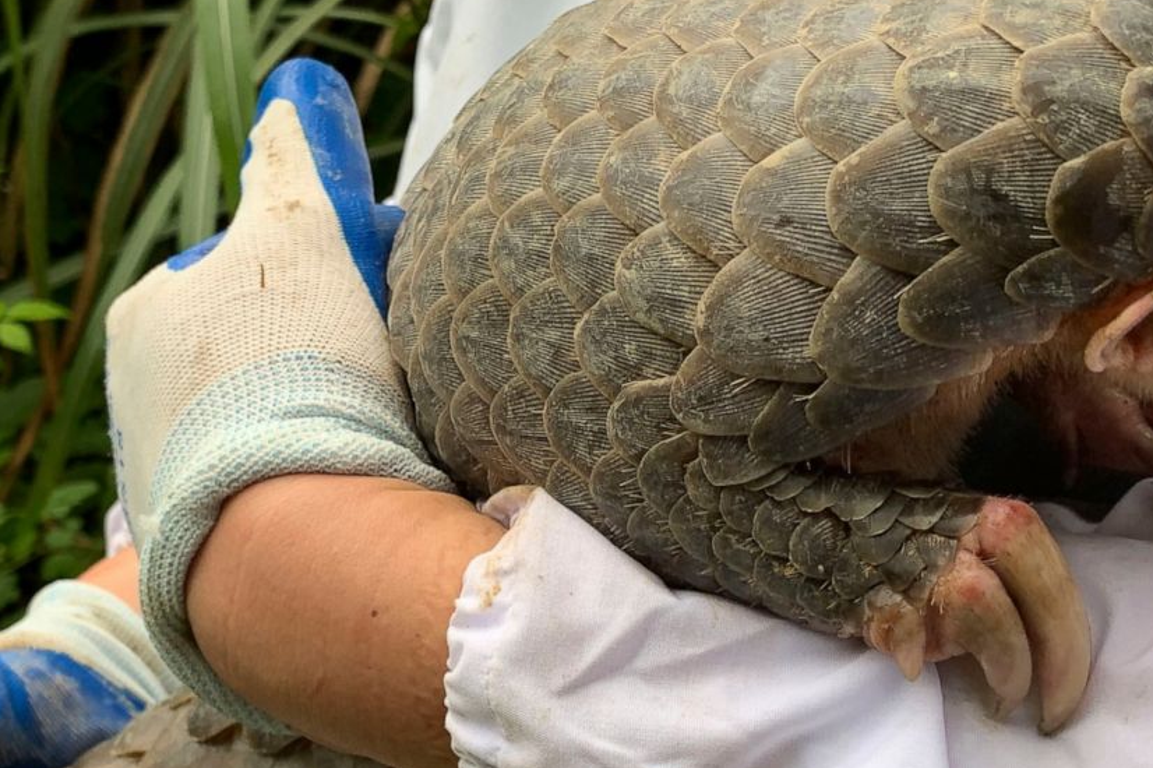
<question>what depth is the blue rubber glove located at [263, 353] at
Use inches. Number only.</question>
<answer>19.4</answer>
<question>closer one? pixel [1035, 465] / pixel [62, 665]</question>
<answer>pixel [1035, 465]</answer>
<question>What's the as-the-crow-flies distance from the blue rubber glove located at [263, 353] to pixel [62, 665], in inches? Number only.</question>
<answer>7.4</answer>
